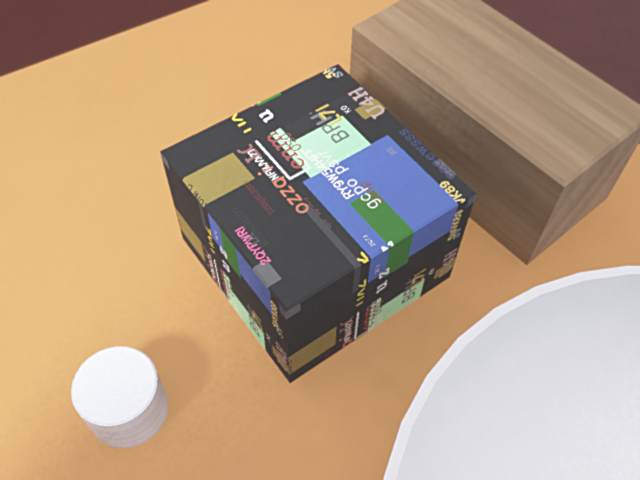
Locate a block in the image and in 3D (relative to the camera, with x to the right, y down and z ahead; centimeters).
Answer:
[499,114], at (6.5, -4.6, 25.5)

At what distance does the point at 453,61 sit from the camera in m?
0.271

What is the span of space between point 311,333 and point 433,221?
5.4cm

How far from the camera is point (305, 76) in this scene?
34.1cm

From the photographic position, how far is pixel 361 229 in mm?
222

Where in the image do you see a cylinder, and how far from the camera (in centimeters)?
(120,396), 22.4 centimeters

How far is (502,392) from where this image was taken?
0.224 meters

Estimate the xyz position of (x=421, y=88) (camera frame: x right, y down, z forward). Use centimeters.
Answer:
(3.9, -5.8, 27.0)

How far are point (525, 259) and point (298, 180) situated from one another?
0.337 ft

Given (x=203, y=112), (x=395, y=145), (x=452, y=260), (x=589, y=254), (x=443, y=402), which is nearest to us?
(x=443, y=402)

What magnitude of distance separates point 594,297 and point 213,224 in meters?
0.124

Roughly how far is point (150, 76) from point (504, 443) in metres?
0.232

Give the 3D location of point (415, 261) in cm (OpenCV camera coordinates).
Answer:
(3.3, 0.7, 24.2)

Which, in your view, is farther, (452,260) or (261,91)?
(261,91)

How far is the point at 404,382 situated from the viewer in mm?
252

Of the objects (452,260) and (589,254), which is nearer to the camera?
(452,260)

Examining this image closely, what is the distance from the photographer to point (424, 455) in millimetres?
203

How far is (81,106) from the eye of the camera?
1.074 feet

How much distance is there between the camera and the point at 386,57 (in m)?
0.277
